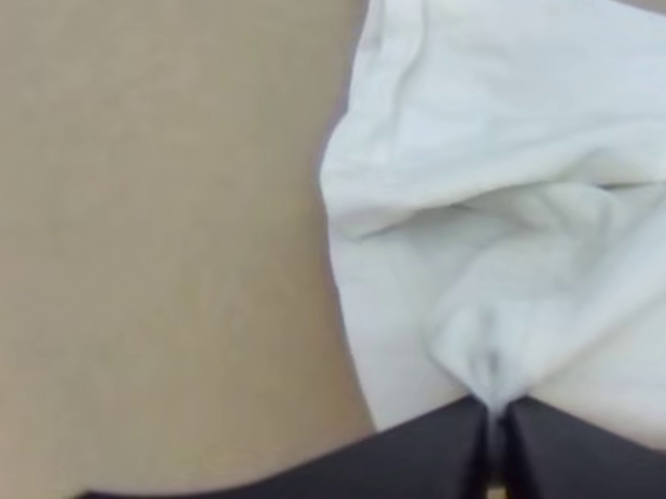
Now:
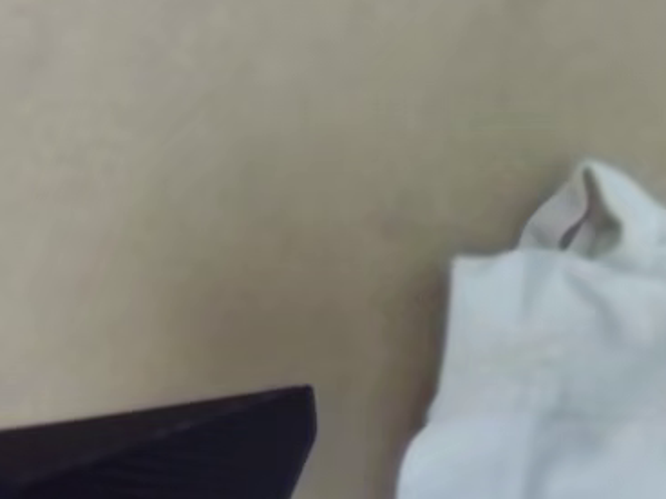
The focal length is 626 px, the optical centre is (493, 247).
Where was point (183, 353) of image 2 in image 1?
[209, 65]
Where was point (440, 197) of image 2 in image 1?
out of view
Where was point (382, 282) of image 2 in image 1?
[300, 19]
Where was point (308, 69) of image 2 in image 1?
out of view
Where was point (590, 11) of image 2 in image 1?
out of view
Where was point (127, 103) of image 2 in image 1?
out of view
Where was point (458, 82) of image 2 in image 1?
out of view
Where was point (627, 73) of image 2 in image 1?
out of view
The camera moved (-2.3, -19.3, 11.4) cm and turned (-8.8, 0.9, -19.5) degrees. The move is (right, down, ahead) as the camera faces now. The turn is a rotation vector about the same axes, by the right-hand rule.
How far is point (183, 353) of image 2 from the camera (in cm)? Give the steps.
In image 1: (209, 65)
Lens distortion: too large to triangulate
Depth ≈ 13.4 cm
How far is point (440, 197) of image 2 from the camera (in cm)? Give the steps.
In image 1: out of view, so can't triangulate
Depth ≈ 16.1 cm
